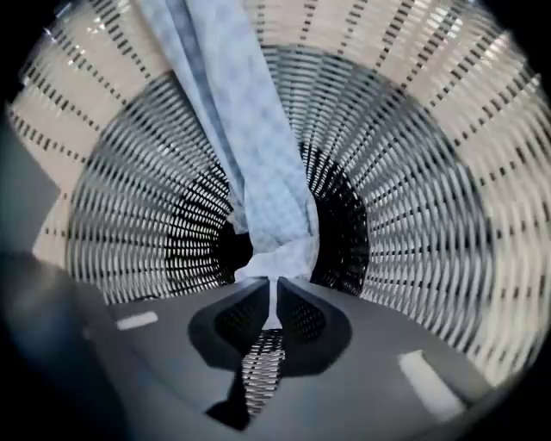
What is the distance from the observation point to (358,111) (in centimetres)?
11.2

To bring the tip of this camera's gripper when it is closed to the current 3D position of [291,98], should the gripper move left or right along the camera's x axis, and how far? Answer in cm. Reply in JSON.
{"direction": "right", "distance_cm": 2.6}

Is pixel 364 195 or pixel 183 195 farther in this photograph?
pixel 183 195

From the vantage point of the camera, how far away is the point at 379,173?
0.13 meters

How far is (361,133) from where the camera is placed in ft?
0.42

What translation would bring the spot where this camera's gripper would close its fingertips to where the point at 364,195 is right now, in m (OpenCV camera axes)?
(0.129, -0.082, 0.053)

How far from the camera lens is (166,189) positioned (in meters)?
0.16

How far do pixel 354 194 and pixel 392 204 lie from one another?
69 millimetres

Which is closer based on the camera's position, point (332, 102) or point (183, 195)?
point (332, 102)

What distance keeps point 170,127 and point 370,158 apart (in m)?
0.25

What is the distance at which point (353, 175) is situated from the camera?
6.68 inches

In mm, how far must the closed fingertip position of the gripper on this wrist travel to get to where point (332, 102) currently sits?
207

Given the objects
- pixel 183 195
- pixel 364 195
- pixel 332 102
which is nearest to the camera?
pixel 332 102

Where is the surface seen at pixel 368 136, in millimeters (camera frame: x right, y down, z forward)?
(110, -96, 122)

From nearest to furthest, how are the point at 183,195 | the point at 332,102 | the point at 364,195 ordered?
the point at 332,102
the point at 364,195
the point at 183,195

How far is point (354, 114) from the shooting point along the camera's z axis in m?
0.12

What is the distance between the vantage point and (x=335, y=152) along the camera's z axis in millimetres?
177

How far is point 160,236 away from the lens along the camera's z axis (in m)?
0.16

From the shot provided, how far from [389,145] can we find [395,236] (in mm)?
98

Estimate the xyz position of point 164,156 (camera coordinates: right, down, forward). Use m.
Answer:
(-0.151, -0.081, 0.133)

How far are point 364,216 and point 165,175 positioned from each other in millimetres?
293

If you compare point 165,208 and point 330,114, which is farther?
point 165,208

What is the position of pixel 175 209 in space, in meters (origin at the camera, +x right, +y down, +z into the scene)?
(-0.169, -0.012, 0.184)

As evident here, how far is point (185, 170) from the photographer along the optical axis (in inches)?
6.71

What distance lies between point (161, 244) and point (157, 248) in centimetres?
1.0

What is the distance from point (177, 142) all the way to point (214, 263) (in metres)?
0.25
